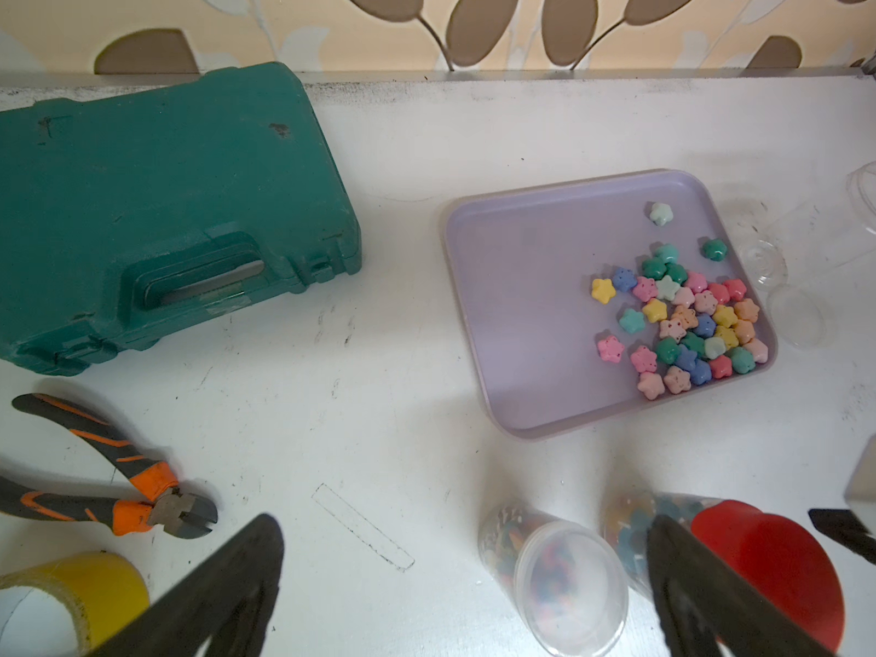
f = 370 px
The red lid lies, in relation to the lilac tray at column 530, row 242, on the right side of it in the image.
In the image, the sideways direction away from the green case at column 162, row 206 for the gripper is right.
the depth move for the red lid to reach the lilac tray at column 530, row 242, relative to the camera, is farther
The green case at column 162, row 206 is the target; the vertical direction the red lid needs to travel in the image is up.
The vertical direction in the picture that takes the lilac tray at column 530, row 242 to the red lid is down.
